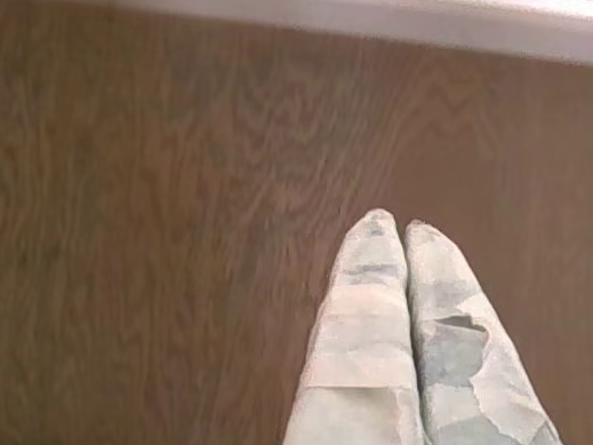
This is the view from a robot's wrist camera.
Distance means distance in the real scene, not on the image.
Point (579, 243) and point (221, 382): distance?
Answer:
0.372 metres
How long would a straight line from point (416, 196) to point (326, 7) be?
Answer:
0.206 metres
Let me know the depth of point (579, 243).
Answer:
0.710 metres
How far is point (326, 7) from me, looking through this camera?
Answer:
0.744 metres
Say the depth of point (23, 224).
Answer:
0.717 metres
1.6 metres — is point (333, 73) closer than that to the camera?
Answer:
yep
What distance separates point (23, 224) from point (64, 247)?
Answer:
0.046 metres
